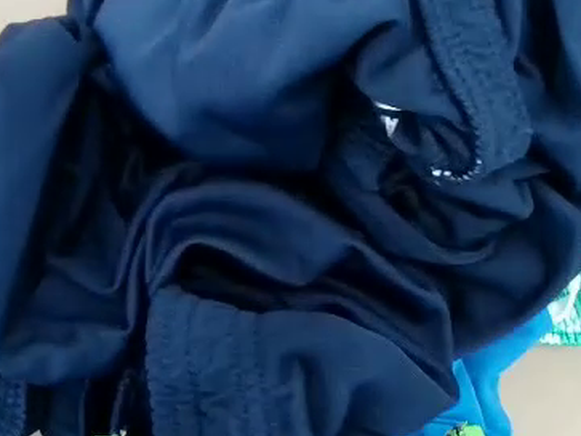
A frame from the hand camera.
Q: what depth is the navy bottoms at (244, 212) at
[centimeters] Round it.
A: 17
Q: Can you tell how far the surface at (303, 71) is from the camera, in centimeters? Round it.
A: 13
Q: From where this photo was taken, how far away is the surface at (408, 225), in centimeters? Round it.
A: 18
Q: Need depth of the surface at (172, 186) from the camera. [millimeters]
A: 174
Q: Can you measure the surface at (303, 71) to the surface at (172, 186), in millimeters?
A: 65
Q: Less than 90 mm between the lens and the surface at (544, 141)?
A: No
